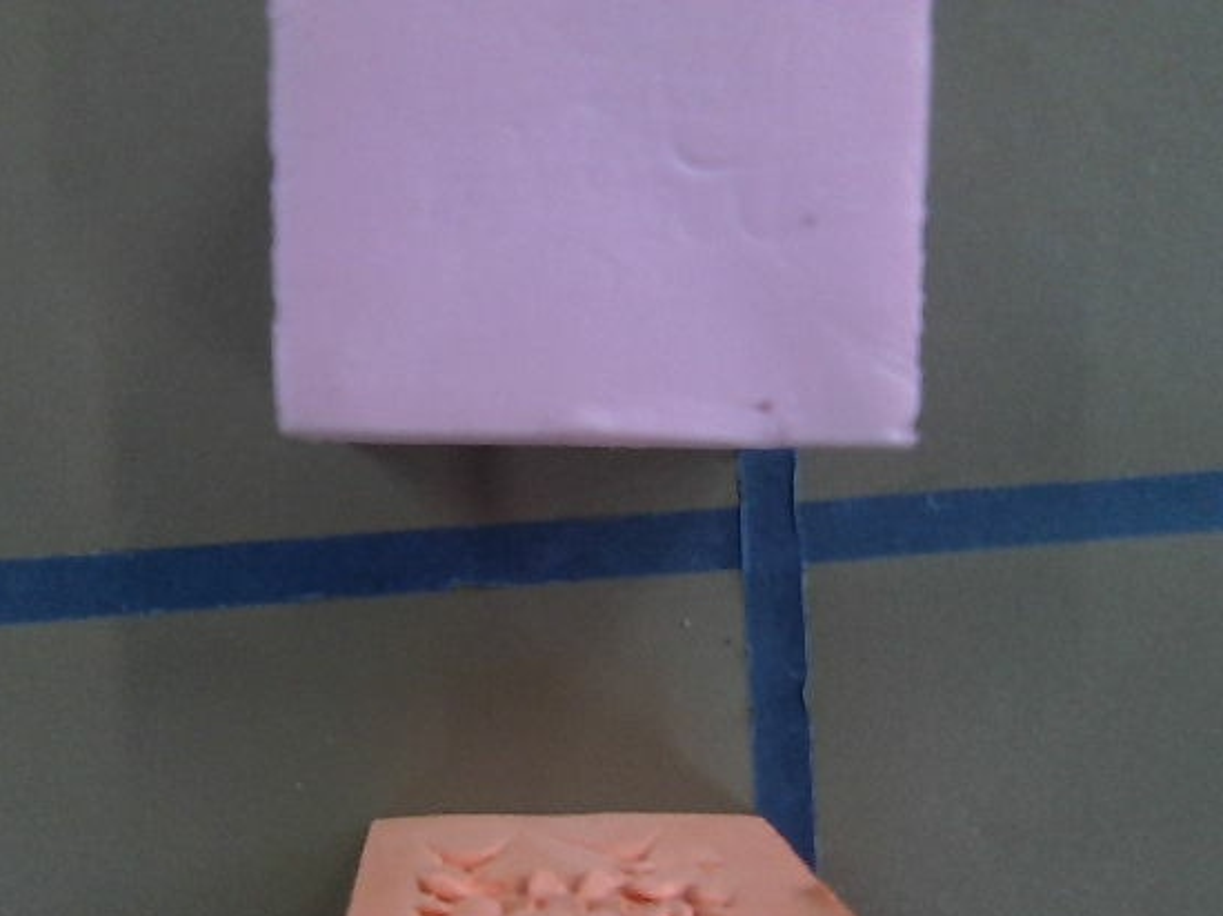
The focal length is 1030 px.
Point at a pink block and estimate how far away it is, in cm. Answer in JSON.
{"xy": [574, 221], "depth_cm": 9.7}
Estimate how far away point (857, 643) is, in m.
0.163
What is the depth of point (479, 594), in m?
0.158
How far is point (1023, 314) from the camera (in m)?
0.161
